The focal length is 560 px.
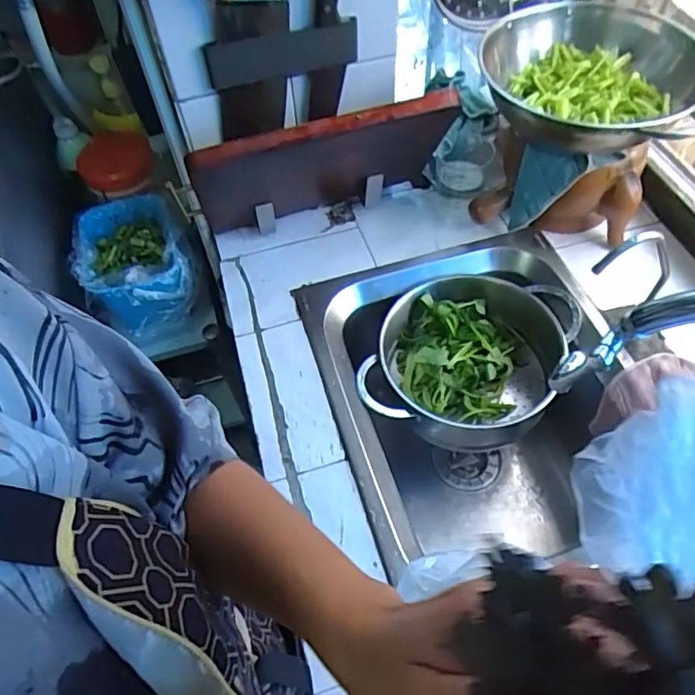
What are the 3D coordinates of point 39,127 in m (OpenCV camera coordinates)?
(-0.531, -0.378, 0.956)

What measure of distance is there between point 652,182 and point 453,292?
1.053ft

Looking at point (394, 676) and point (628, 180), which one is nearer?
point (394, 676)

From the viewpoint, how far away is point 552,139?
70.3cm

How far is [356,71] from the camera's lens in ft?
2.431

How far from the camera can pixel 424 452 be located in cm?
78.5

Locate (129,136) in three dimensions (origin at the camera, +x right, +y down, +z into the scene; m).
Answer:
(-0.381, -0.370, 0.970)

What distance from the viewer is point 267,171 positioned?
2.316ft

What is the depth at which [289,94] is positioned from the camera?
75.4 centimetres

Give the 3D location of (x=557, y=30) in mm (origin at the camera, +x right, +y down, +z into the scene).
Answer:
(292, -441, 769)

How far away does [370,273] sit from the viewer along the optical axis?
82.5 cm

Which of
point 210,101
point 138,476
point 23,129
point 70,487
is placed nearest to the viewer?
point 70,487

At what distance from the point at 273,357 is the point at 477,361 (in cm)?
28.7

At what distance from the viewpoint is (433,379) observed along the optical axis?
2.628 ft

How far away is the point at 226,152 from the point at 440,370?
1.331ft

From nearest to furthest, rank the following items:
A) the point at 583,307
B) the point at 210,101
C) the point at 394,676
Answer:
the point at 394,676 < the point at 210,101 < the point at 583,307

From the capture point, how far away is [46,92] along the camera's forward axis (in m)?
0.964

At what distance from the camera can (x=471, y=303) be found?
0.832 metres

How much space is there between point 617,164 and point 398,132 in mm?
295

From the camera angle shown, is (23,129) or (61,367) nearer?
(61,367)

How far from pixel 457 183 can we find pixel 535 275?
18.6 cm

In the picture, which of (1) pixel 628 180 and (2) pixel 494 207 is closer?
(1) pixel 628 180

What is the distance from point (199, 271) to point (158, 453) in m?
0.660
